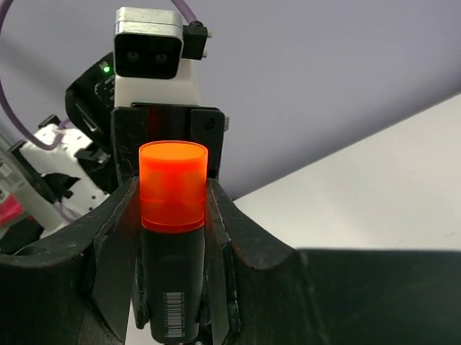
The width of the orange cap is 0.025 m.
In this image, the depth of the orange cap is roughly 0.125 m.
